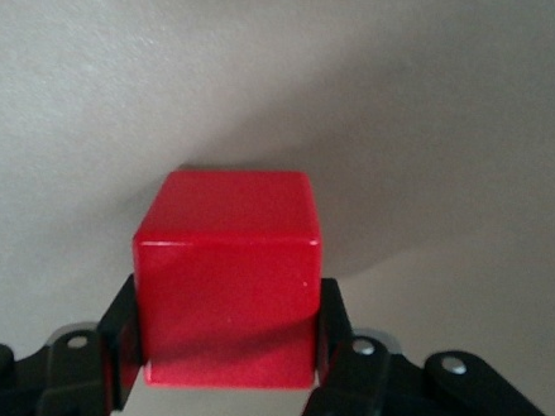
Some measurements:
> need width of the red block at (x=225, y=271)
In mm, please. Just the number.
51
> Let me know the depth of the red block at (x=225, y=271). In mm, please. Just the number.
132
